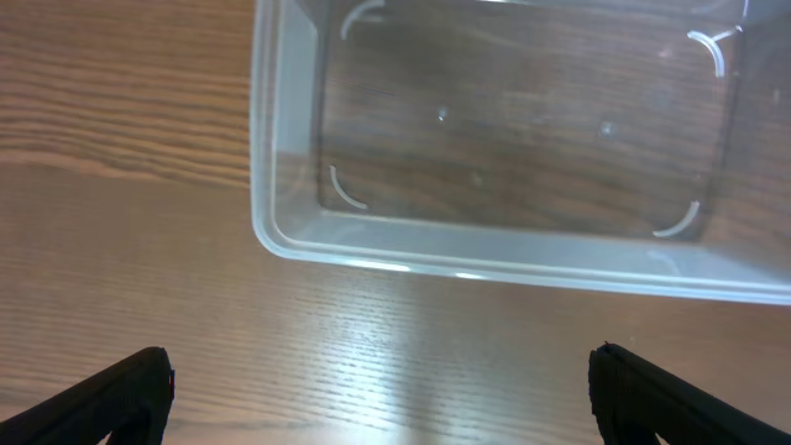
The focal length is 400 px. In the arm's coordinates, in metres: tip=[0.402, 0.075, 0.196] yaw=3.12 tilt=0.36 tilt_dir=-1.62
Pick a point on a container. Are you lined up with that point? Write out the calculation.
Container: at (532, 142)
Where the gripper would land: (394, 267)
Error right in the image ≈ 0.099 m
Error up in the image ≈ 0.073 m
Image right, in the arm's axes = (cos(yaw), sin(yaw)) = (cos(3.12), sin(3.12)) = (-1.000, 0.022)
Image up, in the arm's axes = (-sin(yaw), cos(yaw)) = (-0.022, -1.000)
Move = error right · image right + error up · image up = 0.099 · (-1.000, 0.022) + 0.073 · (-0.022, -1.000) = (-0.101, -0.071) m
New position = tip + move = (0.402, 0.075) + (-0.101, -0.071) = (0.301, 0.004) m
Distance to move = √((-0.101)² + (-0.071)²) = 0.123 m
Lined up (within 0.02 m)? 0.123 ≥ 0.02, so no
